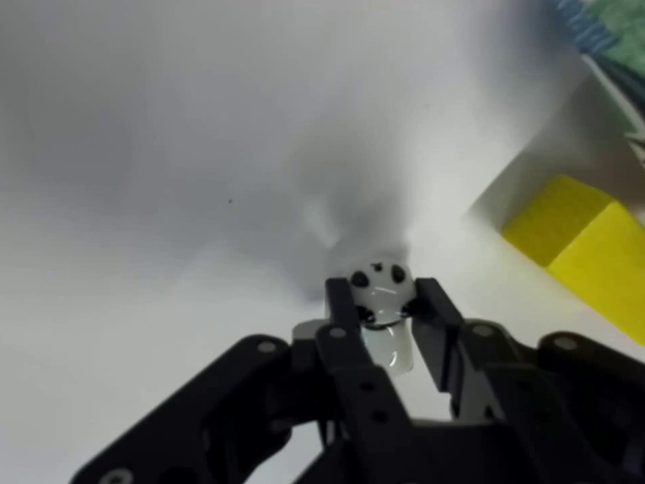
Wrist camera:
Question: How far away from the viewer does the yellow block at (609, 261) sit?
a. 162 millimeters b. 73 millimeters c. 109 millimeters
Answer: a. 162 millimeters

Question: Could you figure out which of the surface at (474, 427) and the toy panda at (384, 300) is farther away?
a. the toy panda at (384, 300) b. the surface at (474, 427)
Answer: a. the toy panda at (384, 300)

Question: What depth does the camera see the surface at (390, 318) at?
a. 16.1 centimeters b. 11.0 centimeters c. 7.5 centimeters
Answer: a. 16.1 centimeters

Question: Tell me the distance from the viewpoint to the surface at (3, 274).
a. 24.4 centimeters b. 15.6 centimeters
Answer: b. 15.6 centimeters

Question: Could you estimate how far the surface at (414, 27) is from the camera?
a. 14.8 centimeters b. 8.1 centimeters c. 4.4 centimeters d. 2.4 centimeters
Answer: a. 14.8 centimeters

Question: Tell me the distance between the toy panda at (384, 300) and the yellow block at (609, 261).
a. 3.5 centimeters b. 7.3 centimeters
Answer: b. 7.3 centimeters

